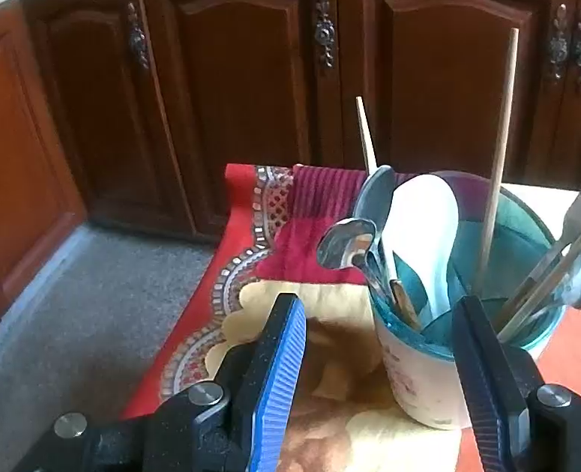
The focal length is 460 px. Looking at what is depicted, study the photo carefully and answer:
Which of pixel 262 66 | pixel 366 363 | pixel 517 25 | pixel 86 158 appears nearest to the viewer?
pixel 366 363

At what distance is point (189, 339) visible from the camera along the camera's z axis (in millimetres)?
396

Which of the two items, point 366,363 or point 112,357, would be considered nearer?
point 366,363

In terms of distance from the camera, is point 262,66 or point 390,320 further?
point 262,66

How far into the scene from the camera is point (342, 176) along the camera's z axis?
0.456 meters

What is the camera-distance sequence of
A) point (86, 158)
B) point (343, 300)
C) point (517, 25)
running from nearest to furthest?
point (343, 300), point (517, 25), point (86, 158)

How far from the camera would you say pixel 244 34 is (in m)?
0.790

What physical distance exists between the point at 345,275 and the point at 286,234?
0.080 m

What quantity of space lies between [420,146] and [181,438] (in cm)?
82.2

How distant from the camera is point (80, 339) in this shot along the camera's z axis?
3.455 feet

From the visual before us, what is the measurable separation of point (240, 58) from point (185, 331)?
23.32 inches

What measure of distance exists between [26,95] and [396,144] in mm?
899

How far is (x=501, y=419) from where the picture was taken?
70 millimetres

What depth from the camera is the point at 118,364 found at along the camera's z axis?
0.992 metres

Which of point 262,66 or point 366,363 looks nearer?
point 366,363

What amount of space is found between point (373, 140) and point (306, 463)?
67.1cm

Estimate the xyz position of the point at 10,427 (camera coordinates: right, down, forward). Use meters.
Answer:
(-0.668, 0.445, 0.866)

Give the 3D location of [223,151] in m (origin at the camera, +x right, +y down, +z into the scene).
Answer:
(-0.147, -0.179, 0.986)

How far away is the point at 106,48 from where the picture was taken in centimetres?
89.8

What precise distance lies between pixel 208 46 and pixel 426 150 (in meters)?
0.464

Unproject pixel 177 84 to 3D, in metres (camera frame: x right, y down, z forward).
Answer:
(-0.244, -0.307, 0.908)

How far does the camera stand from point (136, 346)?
1.033 metres

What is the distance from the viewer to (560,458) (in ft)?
0.189
